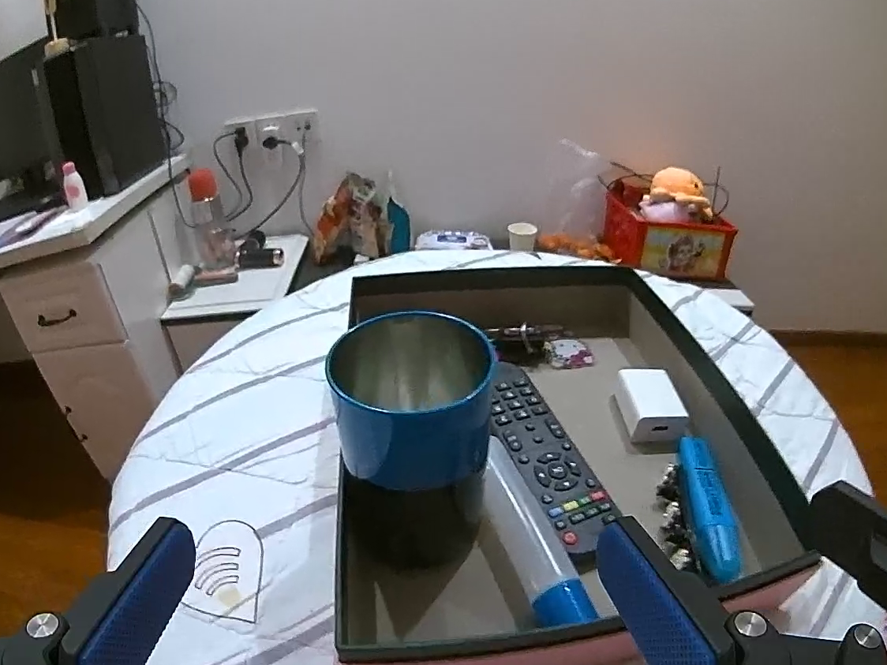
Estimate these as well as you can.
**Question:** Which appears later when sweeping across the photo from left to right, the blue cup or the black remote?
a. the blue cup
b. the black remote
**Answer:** b. the black remote

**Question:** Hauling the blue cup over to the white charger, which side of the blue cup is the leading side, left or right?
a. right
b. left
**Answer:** a. right

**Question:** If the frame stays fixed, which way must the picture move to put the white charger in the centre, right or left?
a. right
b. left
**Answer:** b. left

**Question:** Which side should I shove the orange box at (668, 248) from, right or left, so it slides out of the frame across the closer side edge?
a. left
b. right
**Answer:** a. left

